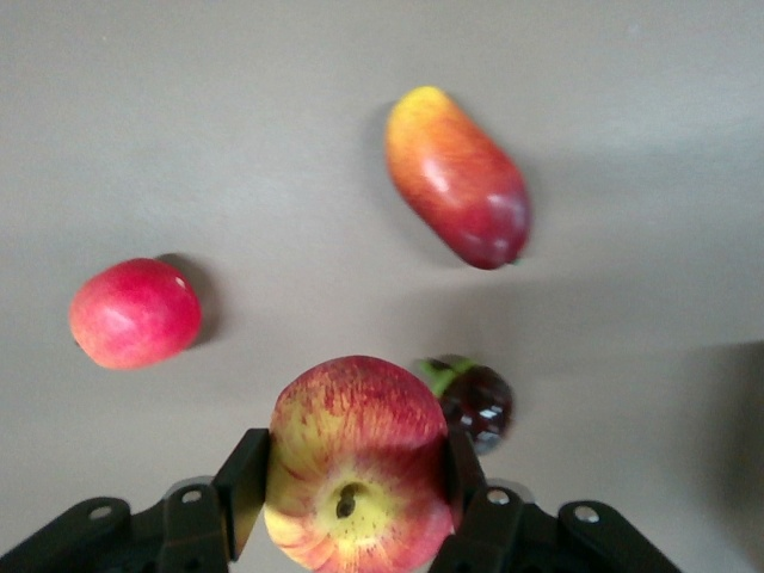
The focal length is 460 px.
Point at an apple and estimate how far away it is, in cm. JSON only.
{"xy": [357, 466], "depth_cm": 14.1}
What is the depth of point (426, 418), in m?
0.153
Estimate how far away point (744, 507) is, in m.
0.360
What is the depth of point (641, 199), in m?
0.315
